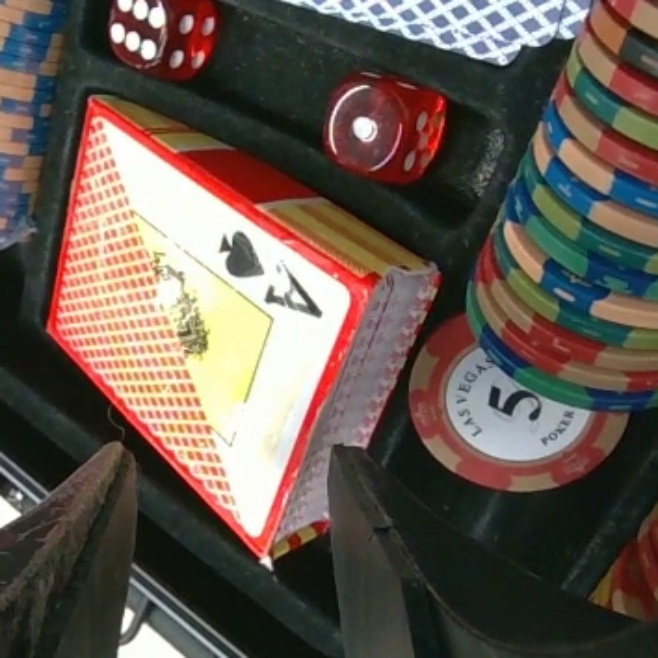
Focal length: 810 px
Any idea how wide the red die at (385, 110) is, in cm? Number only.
2.2
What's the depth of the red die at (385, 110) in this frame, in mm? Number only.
147
